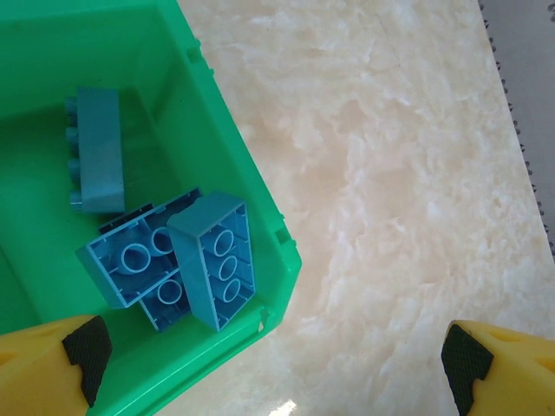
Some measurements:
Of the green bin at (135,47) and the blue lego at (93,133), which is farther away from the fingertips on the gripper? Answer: the green bin
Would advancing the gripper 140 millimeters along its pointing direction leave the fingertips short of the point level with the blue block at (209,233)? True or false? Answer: false
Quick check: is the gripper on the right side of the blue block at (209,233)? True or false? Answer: true
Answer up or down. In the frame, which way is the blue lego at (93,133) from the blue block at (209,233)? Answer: up
